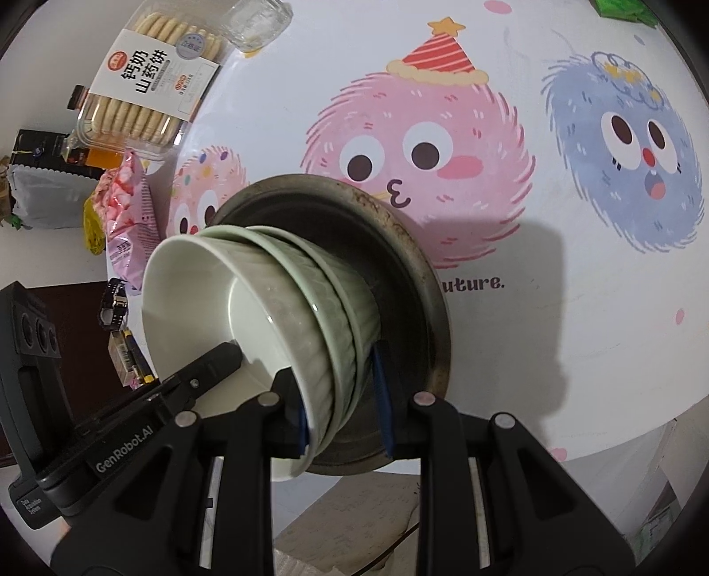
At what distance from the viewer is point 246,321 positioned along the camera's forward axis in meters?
0.148

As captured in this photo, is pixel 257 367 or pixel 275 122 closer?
pixel 257 367

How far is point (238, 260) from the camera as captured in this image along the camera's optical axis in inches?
3.17

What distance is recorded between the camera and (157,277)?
0.364ft

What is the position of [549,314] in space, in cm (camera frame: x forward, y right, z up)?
(13.1, 12.7, -2.2)

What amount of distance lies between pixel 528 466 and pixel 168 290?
0.164 meters

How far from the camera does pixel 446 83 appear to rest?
14.5 cm

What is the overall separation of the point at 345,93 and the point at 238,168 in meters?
0.119

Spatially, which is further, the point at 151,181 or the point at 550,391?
the point at 151,181

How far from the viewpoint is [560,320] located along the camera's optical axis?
5.04 inches

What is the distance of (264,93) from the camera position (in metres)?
0.212

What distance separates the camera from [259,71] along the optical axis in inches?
8.45

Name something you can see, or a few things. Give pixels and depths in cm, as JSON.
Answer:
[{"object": "metal plate", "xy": [412, 275], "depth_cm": 11.5}, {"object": "biscuit pack", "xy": [151, 88], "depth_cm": 19.5}]

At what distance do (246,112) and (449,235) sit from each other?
22.2 centimetres

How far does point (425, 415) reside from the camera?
6.9 cm

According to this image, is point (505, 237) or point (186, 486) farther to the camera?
point (505, 237)

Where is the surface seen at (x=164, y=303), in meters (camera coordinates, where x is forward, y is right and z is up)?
(0.121, -0.094, -0.013)

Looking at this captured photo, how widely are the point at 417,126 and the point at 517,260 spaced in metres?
0.108
